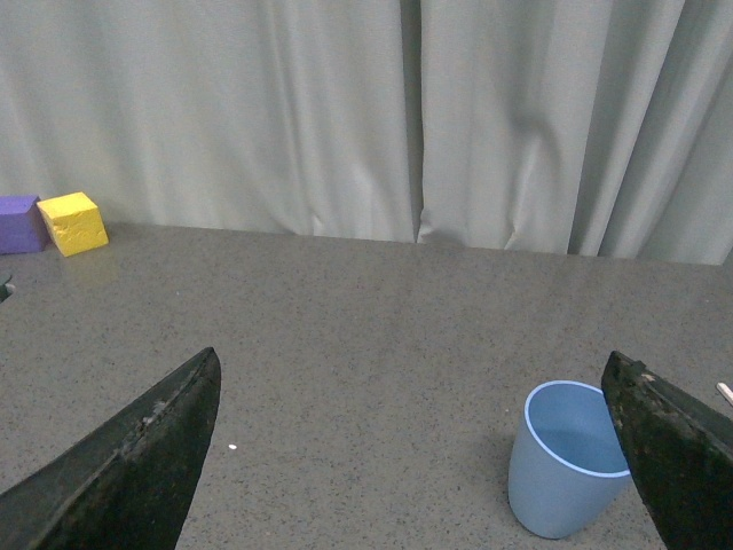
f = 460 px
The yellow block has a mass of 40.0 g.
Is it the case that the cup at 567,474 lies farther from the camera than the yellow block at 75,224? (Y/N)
N.
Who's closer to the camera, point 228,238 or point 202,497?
Pretty sure it's point 202,497.
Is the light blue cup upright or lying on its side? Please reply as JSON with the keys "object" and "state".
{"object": "light blue cup", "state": "upright"}
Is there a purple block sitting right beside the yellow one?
Yes, a purple block sits just to the left of the yellow one.
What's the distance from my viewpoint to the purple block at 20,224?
I'd estimate 0.605 m.
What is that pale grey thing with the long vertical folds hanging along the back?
It is a curtain.
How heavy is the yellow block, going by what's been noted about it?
The yellow block has a mass of 40.0 g.
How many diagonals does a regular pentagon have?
Five diagonals
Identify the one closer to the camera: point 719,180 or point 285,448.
It's point 285,448.
